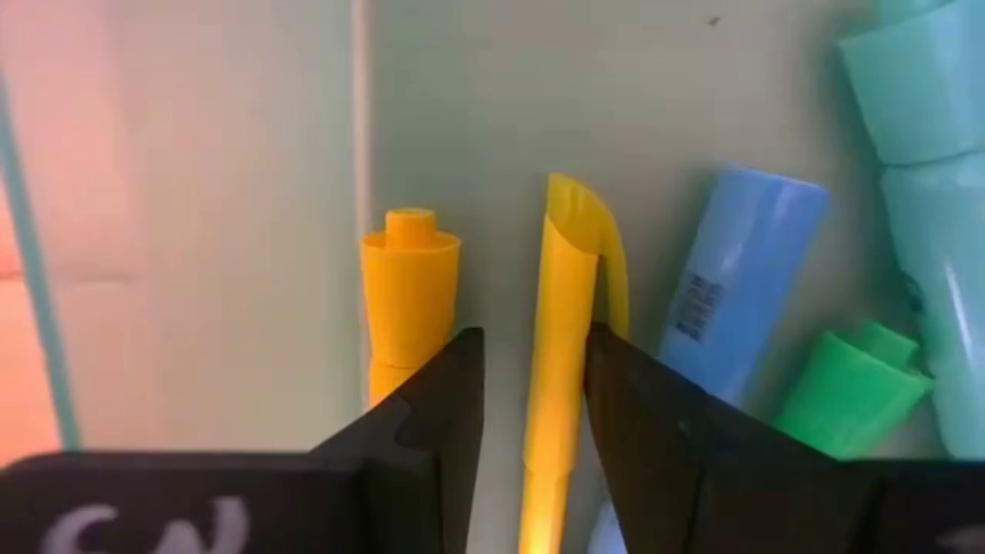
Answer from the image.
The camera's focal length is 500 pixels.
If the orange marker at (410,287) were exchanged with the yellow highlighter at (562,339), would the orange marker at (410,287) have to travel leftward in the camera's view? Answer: No
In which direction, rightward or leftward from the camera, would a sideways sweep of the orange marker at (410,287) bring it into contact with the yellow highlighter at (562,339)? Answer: Rightward
